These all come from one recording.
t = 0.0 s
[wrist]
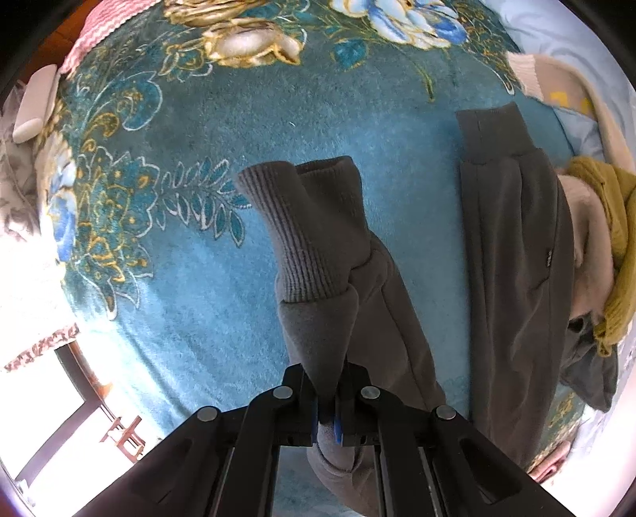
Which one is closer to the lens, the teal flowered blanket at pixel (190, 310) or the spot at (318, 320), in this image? The spot at (318, 320).
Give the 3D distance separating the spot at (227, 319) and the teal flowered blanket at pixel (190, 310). Approx. 3.2 cm.
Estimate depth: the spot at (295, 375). Approx. 9.3 cm.
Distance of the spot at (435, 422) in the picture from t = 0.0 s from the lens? Approx. 6.2 cm.
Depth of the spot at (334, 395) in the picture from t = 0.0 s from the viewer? Approx. 8.8 cm.
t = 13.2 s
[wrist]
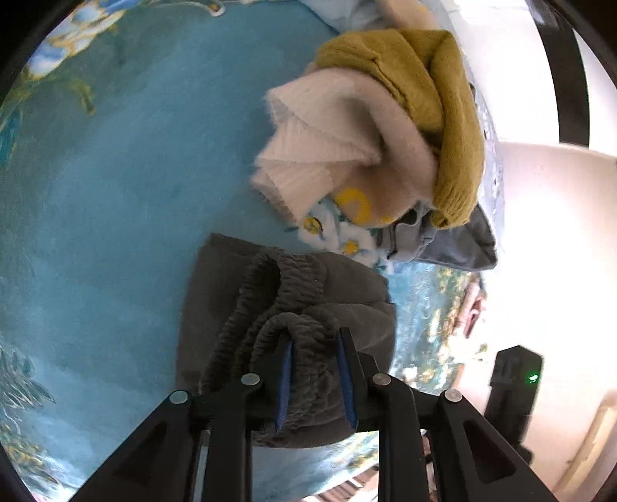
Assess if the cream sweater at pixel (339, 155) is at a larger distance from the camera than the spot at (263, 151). Yes.
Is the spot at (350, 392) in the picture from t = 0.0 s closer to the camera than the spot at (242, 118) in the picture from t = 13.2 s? Yes.
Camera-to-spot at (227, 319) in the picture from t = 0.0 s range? Approx. 17.9 cm.
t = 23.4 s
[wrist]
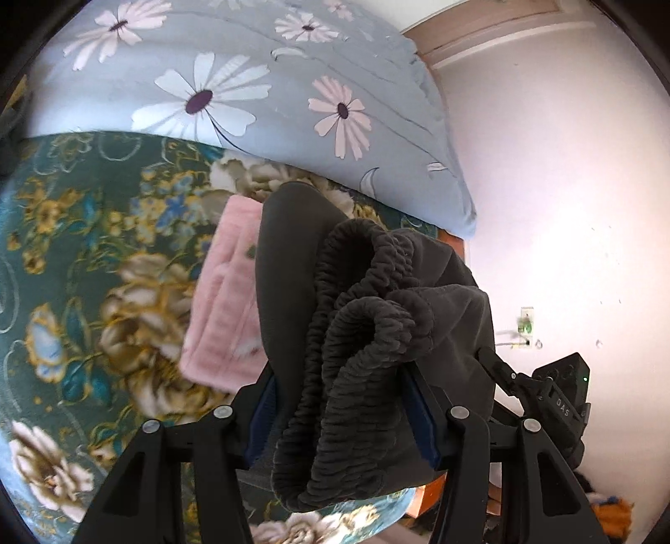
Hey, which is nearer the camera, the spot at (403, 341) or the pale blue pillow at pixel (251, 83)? The spot at (403, 341).
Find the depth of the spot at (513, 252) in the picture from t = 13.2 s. Approx. 125.4 cm.
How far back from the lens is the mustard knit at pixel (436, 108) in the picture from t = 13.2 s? Approx. 16.5 cm.
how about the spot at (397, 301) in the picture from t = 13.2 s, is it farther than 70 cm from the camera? No.
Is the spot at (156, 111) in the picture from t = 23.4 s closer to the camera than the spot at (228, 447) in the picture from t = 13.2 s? No.
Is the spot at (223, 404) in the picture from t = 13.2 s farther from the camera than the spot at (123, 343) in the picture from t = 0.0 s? No.
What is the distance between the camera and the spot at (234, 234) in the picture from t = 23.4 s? Approx. 25.8 cm.
